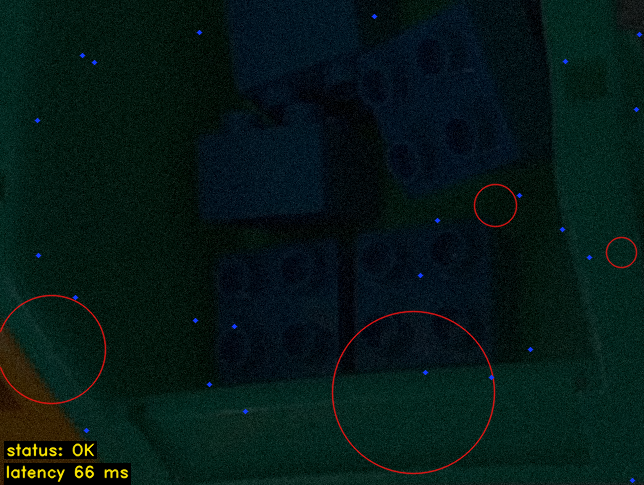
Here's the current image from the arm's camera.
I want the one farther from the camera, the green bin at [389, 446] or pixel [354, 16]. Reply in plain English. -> Of the two, the green bin at [389, 446] and pixel [354, 16], the farther is pixel [354, 16].
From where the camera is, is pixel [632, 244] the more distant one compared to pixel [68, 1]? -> no
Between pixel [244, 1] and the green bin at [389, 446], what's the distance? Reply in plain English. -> The vector from pixel [244, 1] to the green bin at [389, 446] has a length of 110mm.
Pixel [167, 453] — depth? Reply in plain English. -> The camera sees pixel [167, 453] at a depth of 203mm.
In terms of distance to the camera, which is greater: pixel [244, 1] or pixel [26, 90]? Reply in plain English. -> Between pixel [244, 1] and pixel [26, 90], the one lying at greater depth is pixel [244, 1].
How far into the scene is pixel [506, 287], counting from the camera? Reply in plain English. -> From the lens, pixel [506, 287] is about 210mm away.
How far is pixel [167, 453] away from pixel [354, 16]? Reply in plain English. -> As the crow flies, pixel [167, 453] to pixel [354, 16] is 102mm.
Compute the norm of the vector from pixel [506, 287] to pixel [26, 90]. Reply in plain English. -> The distance from pixel [506, 287] to pixel [26, 90] is 104mm.
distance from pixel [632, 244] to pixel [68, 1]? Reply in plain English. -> Between pixel [632, 244] and pixel [68, 1], the distance is 128mm.
